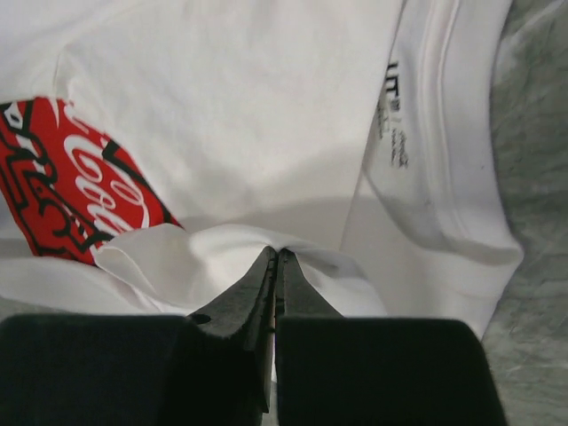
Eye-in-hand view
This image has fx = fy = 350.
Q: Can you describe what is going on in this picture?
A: A dark two-fingered gripper reaches in from the bottom of the view over a crumpled white garment, with its tips at a fold of the cloth. The garment has a red and black graphic with white lettering on the left, and it lies on a grey surface.
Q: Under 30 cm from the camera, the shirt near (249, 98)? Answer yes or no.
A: Yes.
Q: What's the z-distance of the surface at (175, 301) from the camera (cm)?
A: Seen from the camera, the surface at (175, 301) lies at a depth of 20.7 cm.
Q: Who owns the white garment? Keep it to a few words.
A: Can't tell from the photo.
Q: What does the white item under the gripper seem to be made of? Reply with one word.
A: Fabric
